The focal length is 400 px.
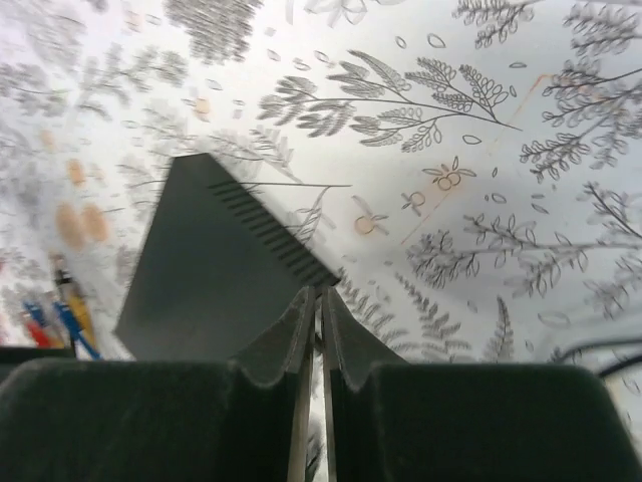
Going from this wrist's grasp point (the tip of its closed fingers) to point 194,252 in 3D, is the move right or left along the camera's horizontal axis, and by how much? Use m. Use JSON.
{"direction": "left", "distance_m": 0.064}

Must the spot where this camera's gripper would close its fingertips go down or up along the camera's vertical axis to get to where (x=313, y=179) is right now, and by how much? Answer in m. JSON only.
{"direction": "up", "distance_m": 0.050}

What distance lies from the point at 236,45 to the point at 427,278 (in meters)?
0.138

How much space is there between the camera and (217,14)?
0.183 m

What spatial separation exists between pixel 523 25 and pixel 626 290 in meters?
0.094

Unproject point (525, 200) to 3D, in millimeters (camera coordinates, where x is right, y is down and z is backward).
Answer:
(73, -16, -140)

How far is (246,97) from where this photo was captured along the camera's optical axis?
0.189 meters

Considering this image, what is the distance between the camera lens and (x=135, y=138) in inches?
9.43

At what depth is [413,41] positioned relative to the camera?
0.143m

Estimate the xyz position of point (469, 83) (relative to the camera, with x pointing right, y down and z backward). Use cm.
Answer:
(5.2, -5.7, -13.8)

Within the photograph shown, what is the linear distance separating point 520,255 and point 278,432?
0.123m

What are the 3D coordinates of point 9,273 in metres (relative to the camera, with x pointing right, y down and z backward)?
(-0.333, 0.030, -0.416)

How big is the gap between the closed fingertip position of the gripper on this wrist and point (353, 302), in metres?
0.048

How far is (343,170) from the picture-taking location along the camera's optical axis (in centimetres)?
17.3

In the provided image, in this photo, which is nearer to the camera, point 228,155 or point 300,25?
point 300,25

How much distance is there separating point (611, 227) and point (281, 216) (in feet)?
0.446

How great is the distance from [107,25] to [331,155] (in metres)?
0.161

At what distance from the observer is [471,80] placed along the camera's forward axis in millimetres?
137

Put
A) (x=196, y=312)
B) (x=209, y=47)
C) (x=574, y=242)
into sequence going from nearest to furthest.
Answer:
(x=574, y=242)
(x=209, y=47)
(x=196, y=312)

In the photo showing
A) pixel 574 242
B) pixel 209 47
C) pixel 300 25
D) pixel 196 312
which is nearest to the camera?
pixel 574 242

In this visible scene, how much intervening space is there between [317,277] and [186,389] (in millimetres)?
151

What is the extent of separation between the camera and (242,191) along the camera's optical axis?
19.7 cm

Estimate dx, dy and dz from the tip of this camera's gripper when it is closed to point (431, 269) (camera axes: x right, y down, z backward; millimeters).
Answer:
(48, -9, -17)

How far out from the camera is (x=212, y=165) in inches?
7.92

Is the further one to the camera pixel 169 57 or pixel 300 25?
pixel 169 57

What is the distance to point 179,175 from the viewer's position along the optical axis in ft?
0.636
